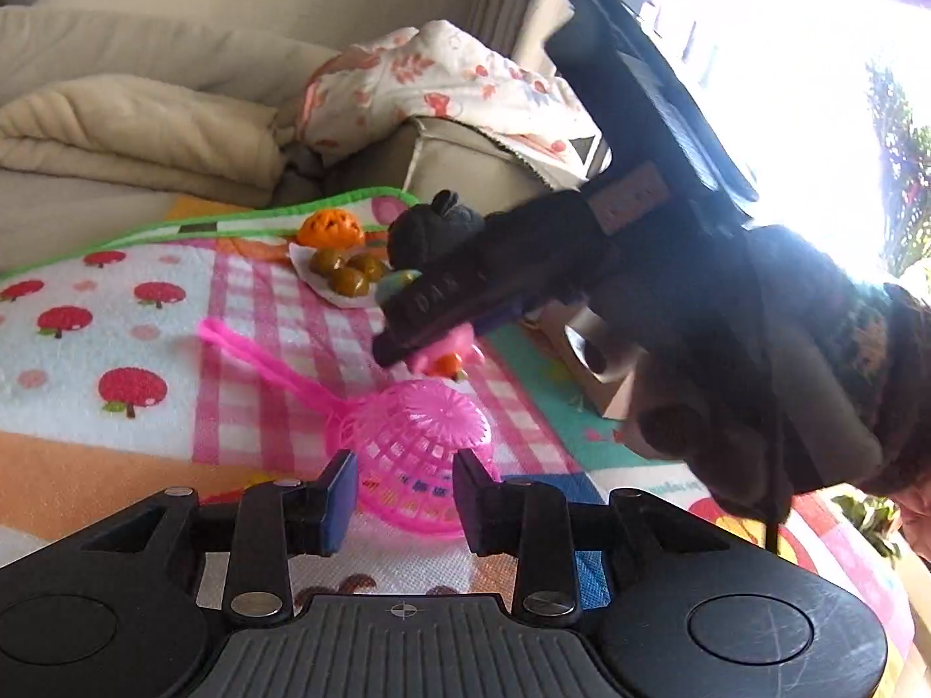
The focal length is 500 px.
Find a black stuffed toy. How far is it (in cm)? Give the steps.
Position in the image: (424, 232)
Endpoints: (389, 257), (465, 205)
Size in the image = √((465 - 389)² + (257 - 205)²) = 92 px
True size ≈ 7.2 cm
Depth = focal length · true size / size in the image = 500 · 7.2 / 92 = 39.1 cm
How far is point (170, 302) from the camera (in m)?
0.252
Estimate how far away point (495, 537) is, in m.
0.093
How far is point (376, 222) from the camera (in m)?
0.488
